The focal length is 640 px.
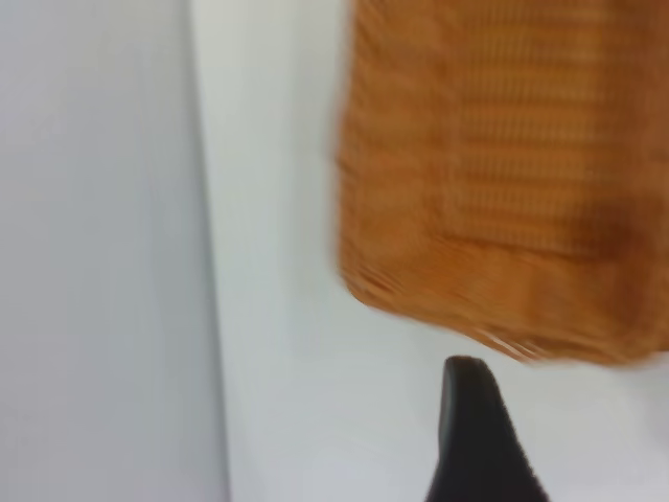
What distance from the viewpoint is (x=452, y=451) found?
0.305 ft

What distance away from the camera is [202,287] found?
0.577 m

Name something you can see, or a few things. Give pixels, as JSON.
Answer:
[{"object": "tan basket", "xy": [502, 178]}, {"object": "pale table", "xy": [282, 314]}]

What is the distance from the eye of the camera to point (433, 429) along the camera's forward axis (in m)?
0.481

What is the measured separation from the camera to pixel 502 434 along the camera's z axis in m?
0.098

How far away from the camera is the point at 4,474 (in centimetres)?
39.9

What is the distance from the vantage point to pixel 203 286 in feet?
1.892

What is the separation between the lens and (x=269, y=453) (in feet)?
1.854

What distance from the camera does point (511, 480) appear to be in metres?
0.086
